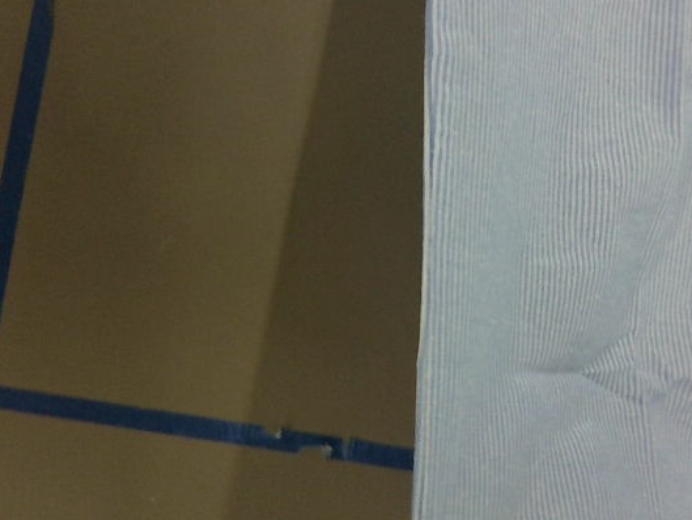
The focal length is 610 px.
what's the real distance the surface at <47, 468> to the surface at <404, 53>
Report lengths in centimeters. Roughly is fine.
23 centimetres
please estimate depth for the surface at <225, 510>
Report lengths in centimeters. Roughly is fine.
27 centimetres
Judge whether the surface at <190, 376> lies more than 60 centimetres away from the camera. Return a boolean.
false
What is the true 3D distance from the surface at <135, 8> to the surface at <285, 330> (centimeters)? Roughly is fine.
15 centimetres
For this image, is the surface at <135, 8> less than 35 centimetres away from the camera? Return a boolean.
true
